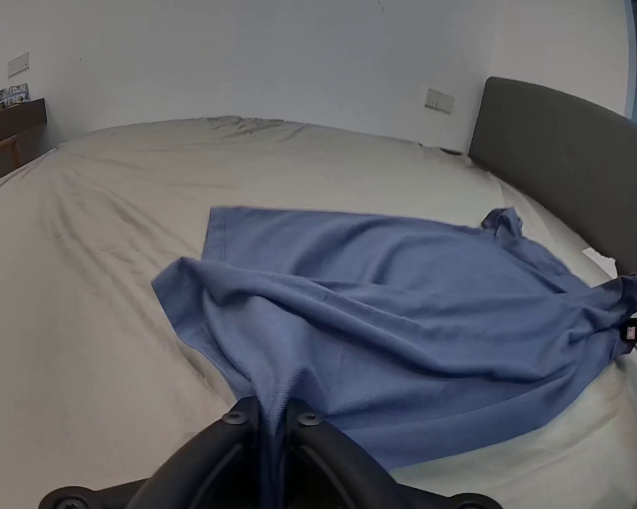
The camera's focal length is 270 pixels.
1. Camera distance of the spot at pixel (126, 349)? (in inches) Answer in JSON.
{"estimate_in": 7.3}
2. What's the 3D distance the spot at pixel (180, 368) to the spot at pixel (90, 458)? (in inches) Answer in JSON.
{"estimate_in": 4.2}
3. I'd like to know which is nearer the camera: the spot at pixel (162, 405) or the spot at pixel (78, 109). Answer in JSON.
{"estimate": "spot at pixel (162, 405)"}
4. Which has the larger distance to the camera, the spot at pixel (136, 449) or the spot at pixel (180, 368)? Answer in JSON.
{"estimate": "spot at pixel (180, 368)"}
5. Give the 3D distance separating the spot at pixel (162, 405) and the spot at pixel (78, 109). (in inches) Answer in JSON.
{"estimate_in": 55.1}
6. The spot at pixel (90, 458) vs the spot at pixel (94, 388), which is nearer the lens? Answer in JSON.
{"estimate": "spot at pixel (90, 458)"}
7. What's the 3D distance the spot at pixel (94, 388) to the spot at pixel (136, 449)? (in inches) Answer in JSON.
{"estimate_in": 2.6}
